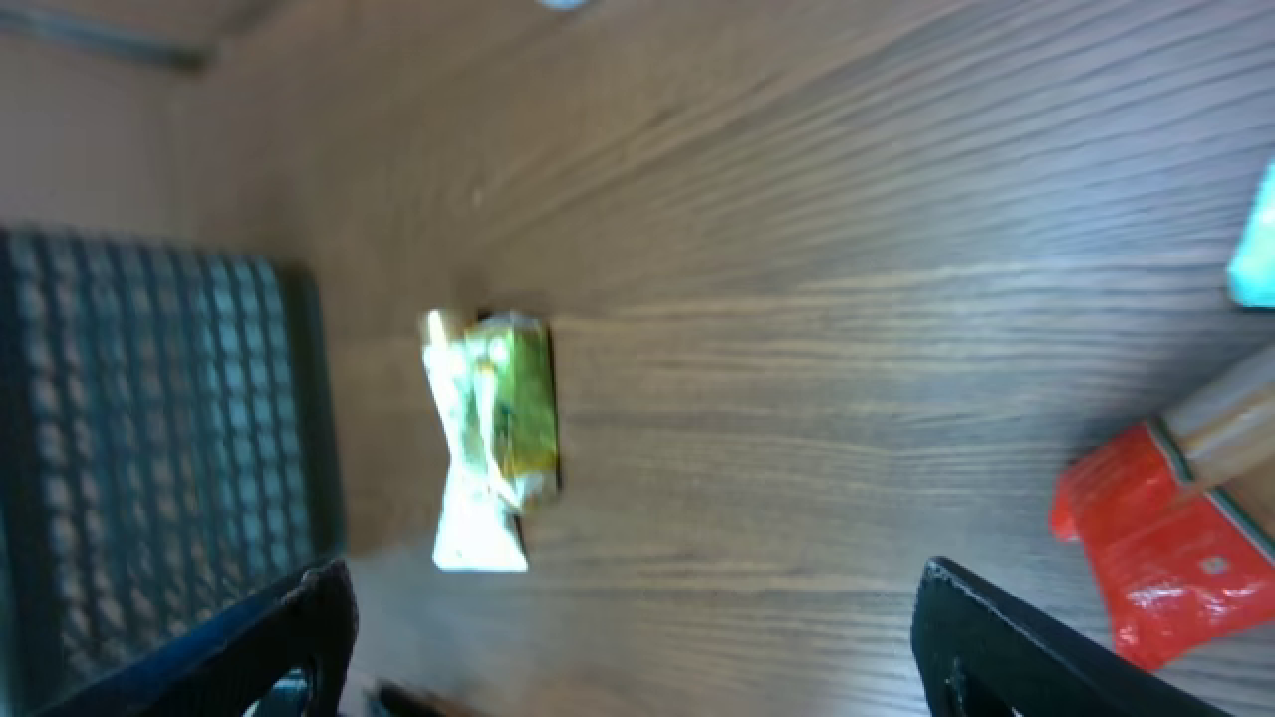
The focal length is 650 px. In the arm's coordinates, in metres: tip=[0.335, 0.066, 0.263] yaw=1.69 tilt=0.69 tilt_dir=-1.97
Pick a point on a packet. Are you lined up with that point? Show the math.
Packet: pixel (1166, 496)
Where the gripper would land if lowered vertically: (960, 380)
Offset right in the picture: about 0.077 m
Offset up in the picture: about -0.027 m
Picture right, in the arm's axes = (cos(yaw), sin(yaw)) = (cos(1.69), sin(1.69)) = (-0.119, 0.993)
Picture up, in the arm's axes = (-sin(yaw), cos(yaw)) = (-0.993, -0.119)
Move = offset right * picture right + offset up * picture up = 0.077 * (-0.119, 0.993) + (-0.027) * (-0.993, -0.119) = (0.018, 0.080) m
Goal = tip + move = (0.335, 0.066) + (0.018, 0.080) = (0.353, 0.146) m
Distance to move = sqrt(0.018^2 + 0.080^2) = 0.082 m
Lined up (within 0.02 m)? 0.082 >= 0.02, so no
